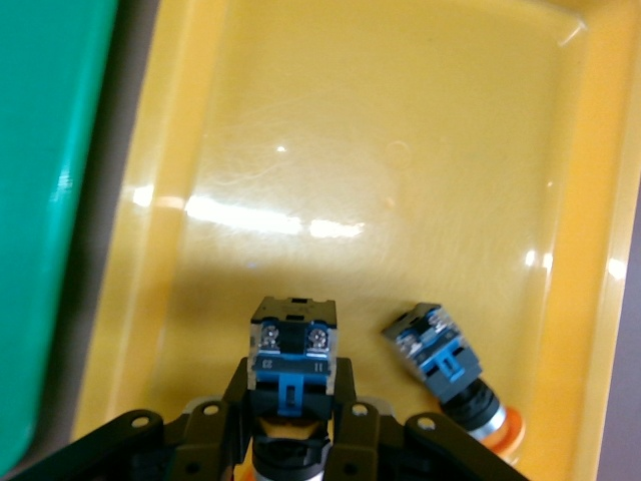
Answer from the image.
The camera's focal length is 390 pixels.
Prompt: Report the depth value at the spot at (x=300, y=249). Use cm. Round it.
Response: 21 cm

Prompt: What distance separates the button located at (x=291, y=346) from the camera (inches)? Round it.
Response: 5 in

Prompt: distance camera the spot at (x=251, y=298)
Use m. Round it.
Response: 0.21 m

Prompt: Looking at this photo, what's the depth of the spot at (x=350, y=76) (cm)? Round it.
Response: 22 cm

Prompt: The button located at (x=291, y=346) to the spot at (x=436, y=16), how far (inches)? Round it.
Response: 8 in

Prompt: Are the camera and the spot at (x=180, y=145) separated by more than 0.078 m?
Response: yes

